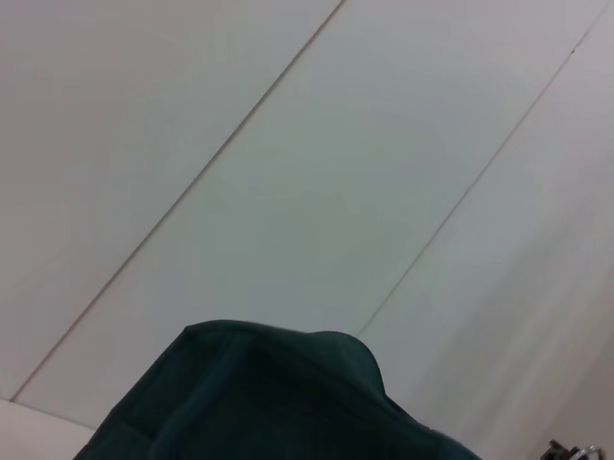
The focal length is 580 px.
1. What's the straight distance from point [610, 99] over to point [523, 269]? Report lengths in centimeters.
It's about 31.7cm.
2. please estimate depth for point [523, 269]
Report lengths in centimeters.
Close to 103.5cm.
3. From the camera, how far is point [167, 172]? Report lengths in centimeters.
Looks like 48.6cm.
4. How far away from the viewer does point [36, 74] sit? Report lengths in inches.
15.5in, roughly.
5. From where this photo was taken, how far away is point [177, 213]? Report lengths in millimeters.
Approximately 511mm.
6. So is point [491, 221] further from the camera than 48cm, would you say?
Yes
